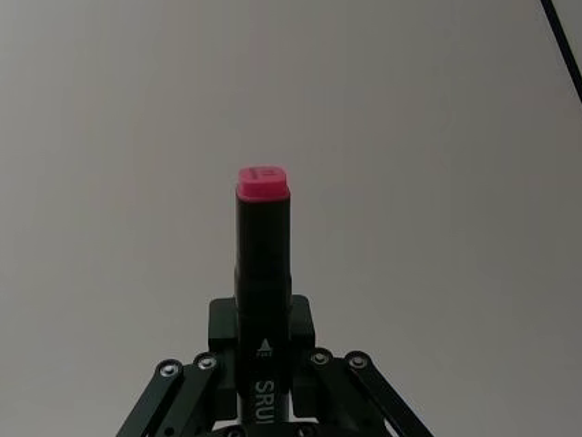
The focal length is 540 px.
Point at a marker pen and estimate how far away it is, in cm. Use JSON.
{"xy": [263, 276], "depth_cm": 14.3}
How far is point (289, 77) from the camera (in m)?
0.315
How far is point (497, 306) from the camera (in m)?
0.306
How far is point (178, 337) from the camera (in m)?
0.428
